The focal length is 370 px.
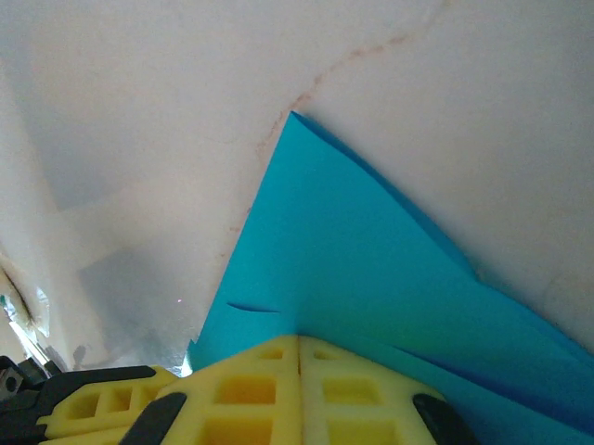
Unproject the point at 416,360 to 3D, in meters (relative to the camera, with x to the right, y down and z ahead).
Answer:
(0.023, 0.026, 0.069)

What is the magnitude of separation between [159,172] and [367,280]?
0.223 ft

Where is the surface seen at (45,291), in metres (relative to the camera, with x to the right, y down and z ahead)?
(-0.209, 0.058, 0.301)

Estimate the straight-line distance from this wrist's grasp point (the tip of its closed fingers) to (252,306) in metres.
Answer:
0.02

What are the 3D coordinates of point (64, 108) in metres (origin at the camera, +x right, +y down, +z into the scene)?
(-0.082, -0.041, 0.129)

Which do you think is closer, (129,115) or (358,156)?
(358,156)

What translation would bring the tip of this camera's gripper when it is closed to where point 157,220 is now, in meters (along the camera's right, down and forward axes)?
(-0.046, -0.034, 0.024)

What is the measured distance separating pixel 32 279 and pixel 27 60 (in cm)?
25.8

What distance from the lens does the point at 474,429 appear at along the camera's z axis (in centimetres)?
6.7

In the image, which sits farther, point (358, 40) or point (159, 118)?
point (159, 118)

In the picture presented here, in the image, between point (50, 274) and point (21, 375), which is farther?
point (50, 274)

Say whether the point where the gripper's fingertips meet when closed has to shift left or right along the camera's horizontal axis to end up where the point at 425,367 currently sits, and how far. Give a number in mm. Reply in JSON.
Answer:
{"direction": "right", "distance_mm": 23}

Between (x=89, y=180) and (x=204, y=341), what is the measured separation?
0.252 feet

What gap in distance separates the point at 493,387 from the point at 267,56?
0.07 m

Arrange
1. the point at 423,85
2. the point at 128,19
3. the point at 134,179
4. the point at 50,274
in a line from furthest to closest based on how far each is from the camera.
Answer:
the point at 50,274 > the point at 134,179 > the point at 128,19 > the point at 423,85

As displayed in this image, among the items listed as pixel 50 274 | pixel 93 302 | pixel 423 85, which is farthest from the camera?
pixel 50 274

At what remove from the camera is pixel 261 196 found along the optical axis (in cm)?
7.9

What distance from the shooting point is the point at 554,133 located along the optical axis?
43 millimetres

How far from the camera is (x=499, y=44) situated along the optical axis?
0.04 meters

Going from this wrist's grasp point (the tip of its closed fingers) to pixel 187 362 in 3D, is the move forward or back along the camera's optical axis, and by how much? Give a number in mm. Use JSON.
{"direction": "forward", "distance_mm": 59}

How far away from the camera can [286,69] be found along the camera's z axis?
63 mm

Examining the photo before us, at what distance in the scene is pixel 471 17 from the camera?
4.3 cm

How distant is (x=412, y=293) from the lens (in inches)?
2.53

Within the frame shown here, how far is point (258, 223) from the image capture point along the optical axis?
8.3cm

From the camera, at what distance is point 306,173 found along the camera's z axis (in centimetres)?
6.8

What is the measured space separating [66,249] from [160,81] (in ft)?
0.53

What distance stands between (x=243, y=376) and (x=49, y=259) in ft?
0.76
